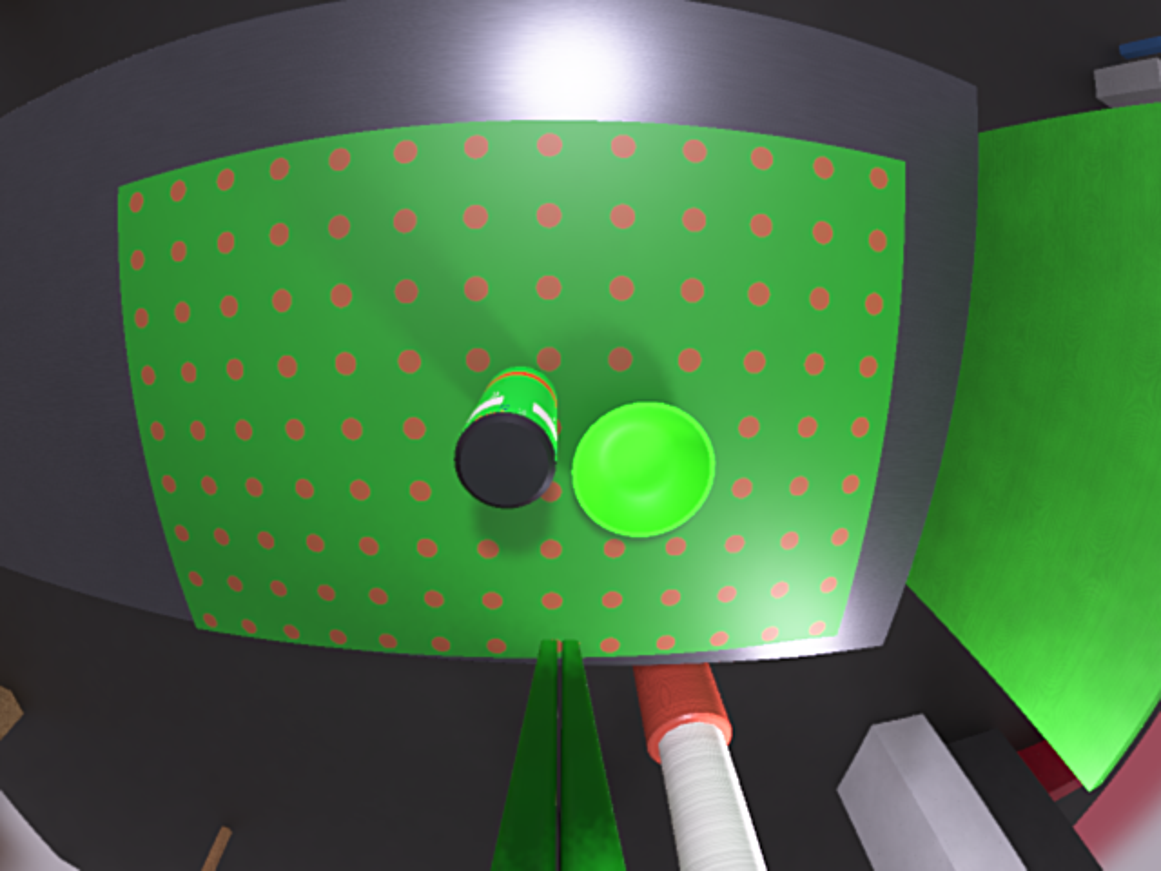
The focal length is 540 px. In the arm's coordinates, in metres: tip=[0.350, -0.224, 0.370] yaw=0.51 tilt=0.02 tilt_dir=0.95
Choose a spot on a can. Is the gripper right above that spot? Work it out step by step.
Can: at (510, 440)
Spot straight below the gripper: (557, 404)
Gap right in the picture ≈ -0.024 m
Gap up in the picture ≈ 0.016 m (measured in the arm's xy plane; from this camera angle, the point appears below the landing spot)
Picture right, in the arm's axes = (cos(yaw), sin(yaw)) = (cos(0.51), sin(0.51)) = (0.873, 0.488)
Picture up, in the arm's axes = (-sin(yaw), cos(yaw)) = (-0.488, 0.873)
Move = gap right × picture right + gap up × picture up = -0.024 × (0.873, 0.488) + 0.016 × (-0.488, 0.873) = (-0.029, 0.002) m
Target = tip + move = (0.350, -0.224) + (-0.029, 0.002) = (0.321, -0.222) m
Distance to move = √((-0.029)² + 0.002²) = 0.029 m
Lined up (within 0.02 m)? 0.029 ≥ 0.02, so no
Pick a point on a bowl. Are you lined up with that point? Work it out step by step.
Bowl: at (643, 469)
Spot straight below the gripper: (557, 404)
Gap right in the picture ≈ 0.066 m
Gap up in the picture ≈ -0.048 m
Picture right, in the arm's axes = (cos(yaw), sin(yaw)) = (cos(0.51), sin(0.51)) = (0.873, 0.488)
Picture up, in the arm's axes = (-sin(yaw), cos(yaw)) = (-0.488, 0.873)
Move = gap right × picture right + gap up × picture up = 0.066 × (0.873, 0.488) + (-0.048) × (-0.488, 0.873) = (0.081, -0.010) m
Target = tip + move = (0.350, -0.224) + (0.081, -0.010) = (0.431, -0.234) m
Distance to move = √(0.081² + (-0.010)²) = 0.082 m
Lined up (within 0.02 m)? 0.082 ≥ 0.02, so no
